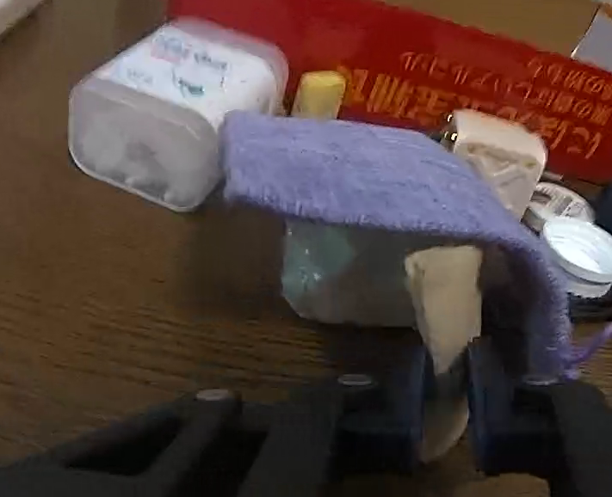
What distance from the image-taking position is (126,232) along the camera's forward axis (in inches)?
8.82

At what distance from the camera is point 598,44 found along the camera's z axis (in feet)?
1.556

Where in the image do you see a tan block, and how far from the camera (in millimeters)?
(446, 303), 134 millimeters

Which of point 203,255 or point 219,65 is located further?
point 219,65

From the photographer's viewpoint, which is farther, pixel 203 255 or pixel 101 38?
pixel 101 38

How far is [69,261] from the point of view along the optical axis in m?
0.206

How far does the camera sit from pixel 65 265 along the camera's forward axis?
205mm

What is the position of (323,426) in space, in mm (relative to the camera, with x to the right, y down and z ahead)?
(2, 25, 88)

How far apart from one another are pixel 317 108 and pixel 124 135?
10.0 centimetres

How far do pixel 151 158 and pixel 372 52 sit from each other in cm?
12.4

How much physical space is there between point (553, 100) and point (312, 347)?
0.194 m

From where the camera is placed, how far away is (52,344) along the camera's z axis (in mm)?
179

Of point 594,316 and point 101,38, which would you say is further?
point 101,38

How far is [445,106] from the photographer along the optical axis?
311mm

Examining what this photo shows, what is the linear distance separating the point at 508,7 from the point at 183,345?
1.383ft

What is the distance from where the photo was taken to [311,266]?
20.0 cm

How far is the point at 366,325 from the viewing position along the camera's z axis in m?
0.210

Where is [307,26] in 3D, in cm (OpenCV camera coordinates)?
(-0.2, -10.2, 28.6)
